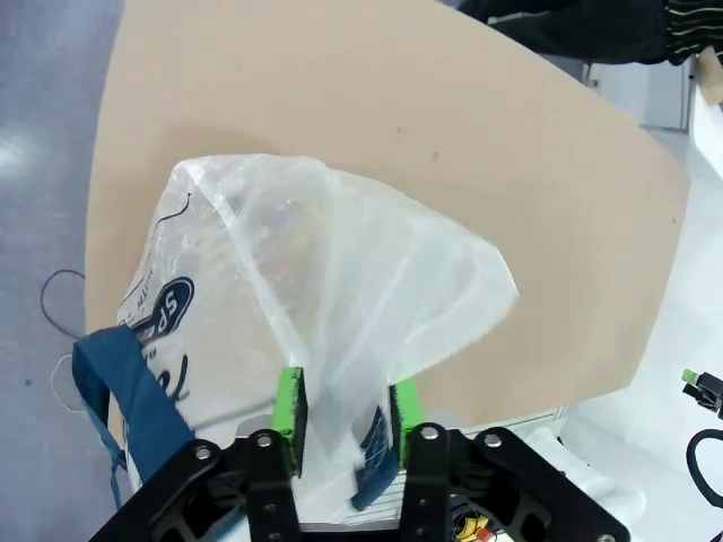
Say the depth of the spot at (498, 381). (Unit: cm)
Approximately 65.1 centimeters

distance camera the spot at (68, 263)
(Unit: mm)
Approximately 1060 millimeters

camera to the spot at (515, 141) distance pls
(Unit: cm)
Approximately 51.8 centimeters

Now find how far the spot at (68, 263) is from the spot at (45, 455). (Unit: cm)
Approximately 82.2 centimeters

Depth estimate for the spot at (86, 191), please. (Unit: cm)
Approximately 102.9 centimeters

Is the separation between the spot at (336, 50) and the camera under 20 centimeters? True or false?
False

